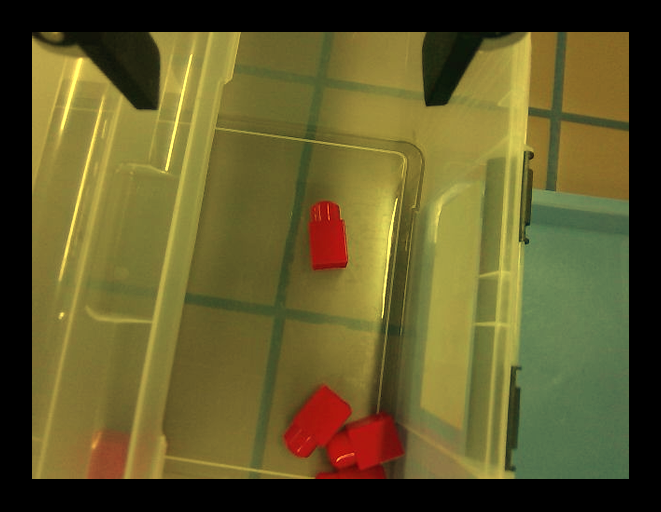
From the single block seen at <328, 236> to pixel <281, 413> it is six inches.
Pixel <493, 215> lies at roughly ten inches from the camera.
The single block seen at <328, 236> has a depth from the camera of fifteen inches.
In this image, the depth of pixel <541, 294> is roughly sixteen inches.
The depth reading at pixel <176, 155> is sixteen inches.
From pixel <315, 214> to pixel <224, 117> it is six inches.
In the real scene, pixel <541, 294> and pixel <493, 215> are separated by seven inches, point to point.
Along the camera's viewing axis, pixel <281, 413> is fifteen inches out.
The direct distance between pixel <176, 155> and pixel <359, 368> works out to ten inches.
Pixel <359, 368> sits fifteen inches from the camera.
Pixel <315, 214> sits fifteen inches from the camera.
